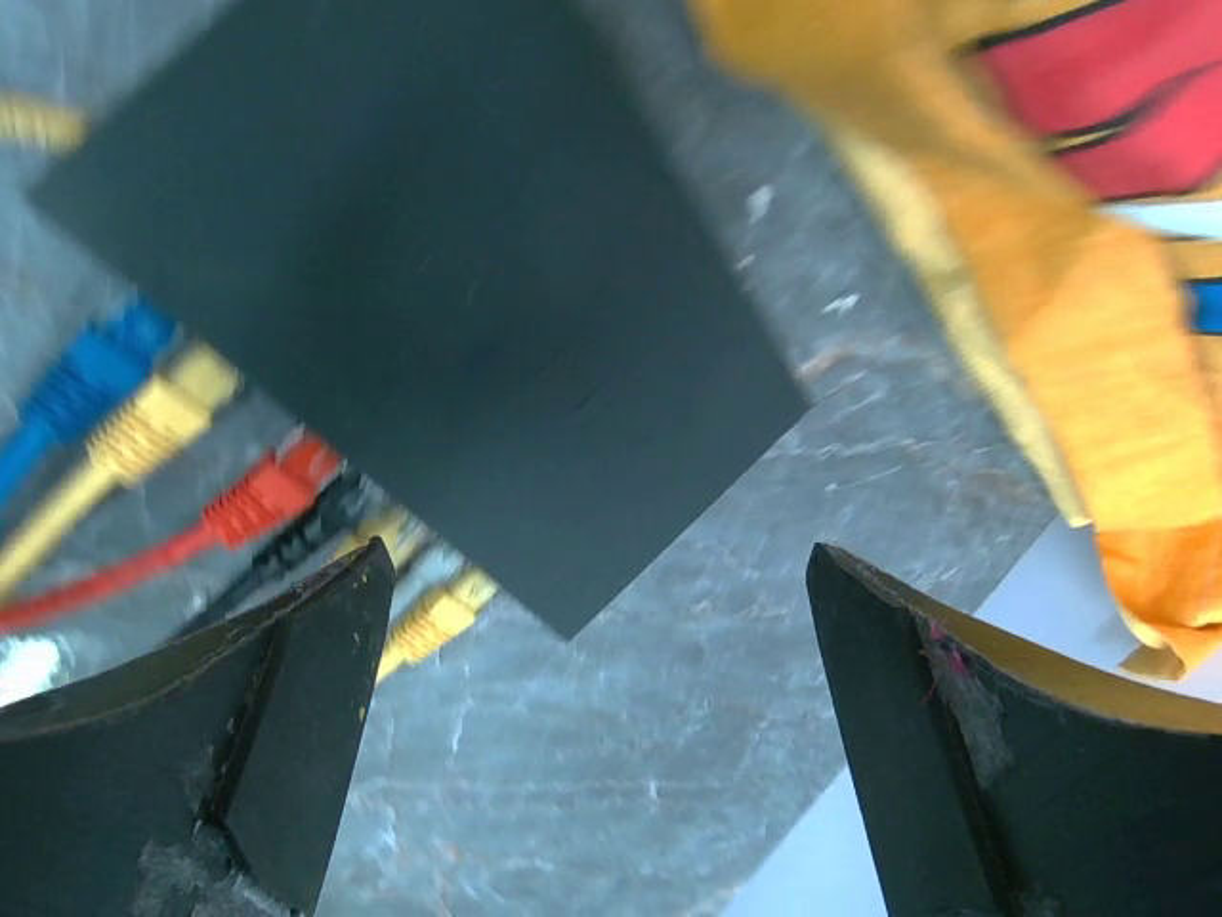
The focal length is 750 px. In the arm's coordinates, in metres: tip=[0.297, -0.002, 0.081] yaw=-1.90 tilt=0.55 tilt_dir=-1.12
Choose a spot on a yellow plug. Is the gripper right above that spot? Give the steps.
Yellow plug: pixel (447, 610)
Going straight down, the gripper lands at: (509, 443)
Offset right in the image: about -0.023 m
Offset up in the image: about -0.042 m
Image right, in the arm's axes = (cos(yaw), sin(yaw)) = (cos(-1.90), sin(-1.90)) = (-0.323, -0.946)
Image up, in the arm's axes = (-sin(yaw), cos(yaw)) = (0.946, -0.323)
Move = offset right * image right + offset up * image up = -0.023 * (-0.323, -0.946) + (-0.042) * (0.946, -0.323) = (-0.032, 0.035) m
Target = tip + move = (0.297, -0.002) + (-0.032, 0.035) = (0.265, 0.033) m
Distance to move = sqrt((-0.032)^2 + 0.035^2) = 0.047 m
Lined up (within 0.02 m)? 0.047 >= 0.02, so no
